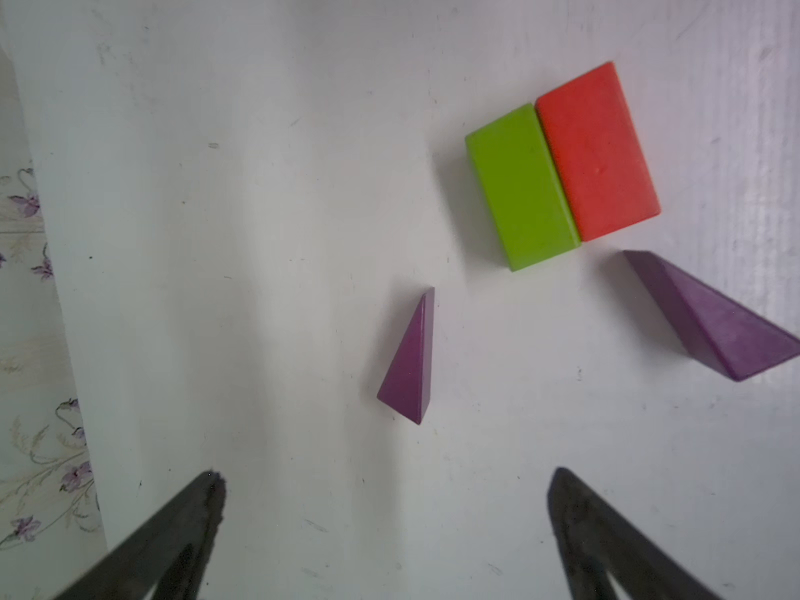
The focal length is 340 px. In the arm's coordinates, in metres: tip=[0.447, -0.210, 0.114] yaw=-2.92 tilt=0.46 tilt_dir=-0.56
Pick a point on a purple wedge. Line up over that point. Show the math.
Purple wedge: at (409, 368)
Spot straight below the gripper: (447, 361)
Gap right in the image ~ -0.014 m
Gap up in the image ~ 0.004 m
Image right, in the arm's axes = (cos(yaw), sin(yaw)) = (cos(-2.92), sin(-2.92)) = (-0.976, -0.220)
Image up, in the arm's axes = (-sin(yaw), cos(yaw)) = (0.220, -0.976)
Move = gap right * image right + gap up * image up = -0.014 * (-0.976, -0.220) + 0.004 * (0.220, -0.976) = (0.015, -0.001) m
Goal = tip + move = (0.447, -0.210) + (0.015, -0.001) = (0.462, -0.211) m
Distance to move = sqrt(0.015**2 + (-0.001)**2) = 0.015 m
Lined up already (within 0.02 m)? 0.015 < 0.02, so yes
